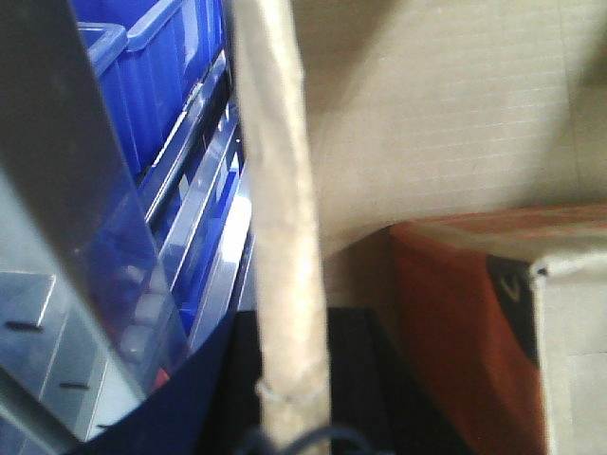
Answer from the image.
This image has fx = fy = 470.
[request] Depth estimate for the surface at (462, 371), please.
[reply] About 15.9 centimetres
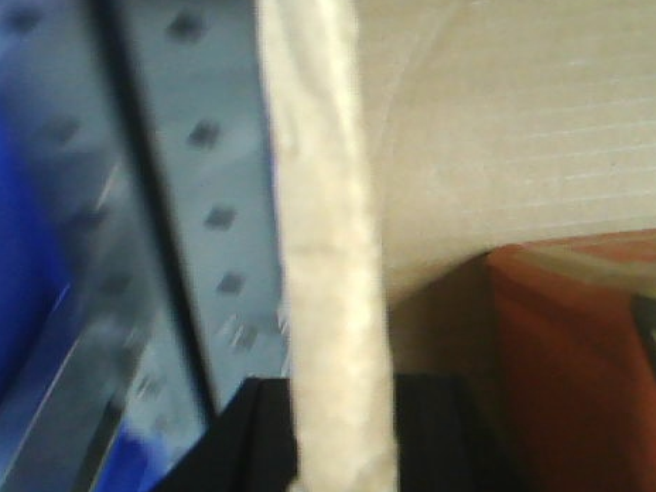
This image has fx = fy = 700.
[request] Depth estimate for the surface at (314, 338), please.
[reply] About 7.2 centimetres
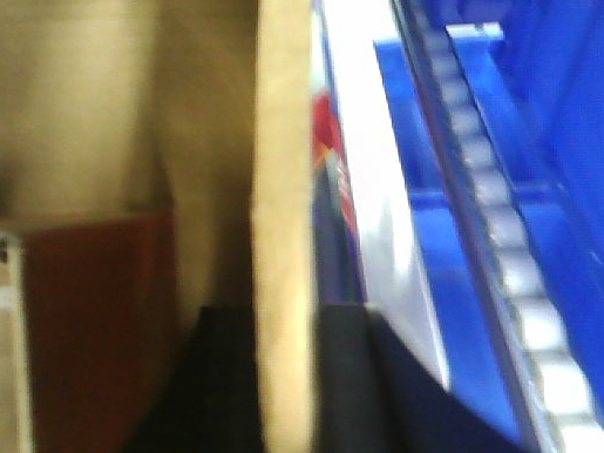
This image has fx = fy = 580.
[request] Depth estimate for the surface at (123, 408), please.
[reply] About 20.3 centimetres
